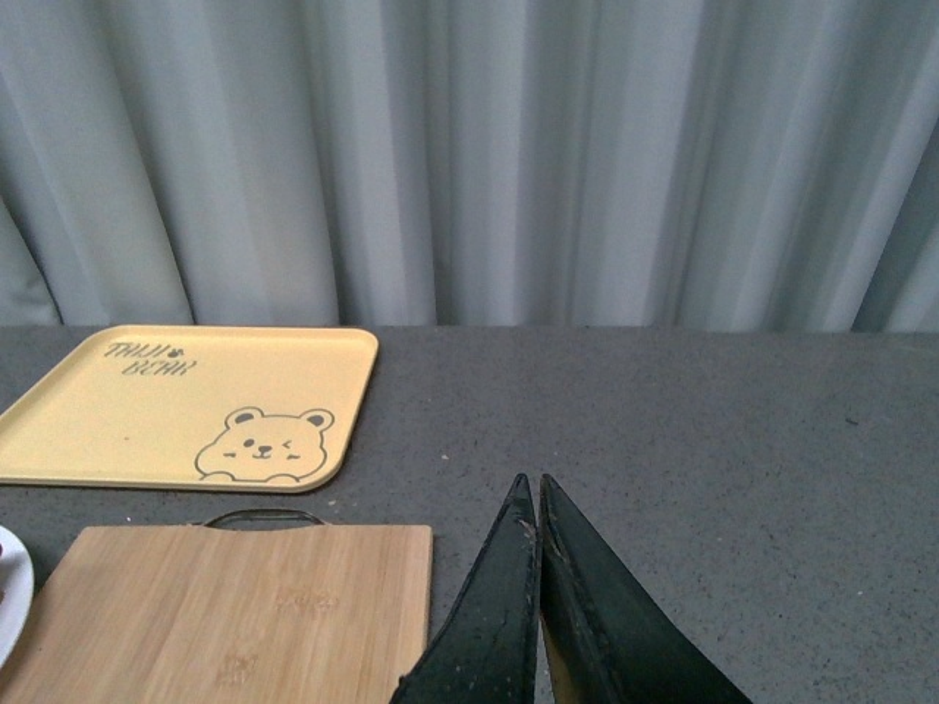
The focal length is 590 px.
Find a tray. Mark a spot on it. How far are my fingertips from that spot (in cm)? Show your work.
Where the fingertips would meet: at (516, 490), depth ≈ 10.0 cm
Tray: at (162, 407), depth ≈ 53.5 cm
Forward = object depth - fingertip depth = 53.5 - 10.0 = 43.5 cm
Right of the fingertips ≈ -29.2 cm
Down from the fingertips ≈ 2.1 cm
Distance = √(forward² + right² + down²) = √(43.5² + (-29.2)² + 2.1²) = 52.4 cm
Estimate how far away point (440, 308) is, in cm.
68.4
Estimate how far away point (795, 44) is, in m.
0.51
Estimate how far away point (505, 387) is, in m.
0.56
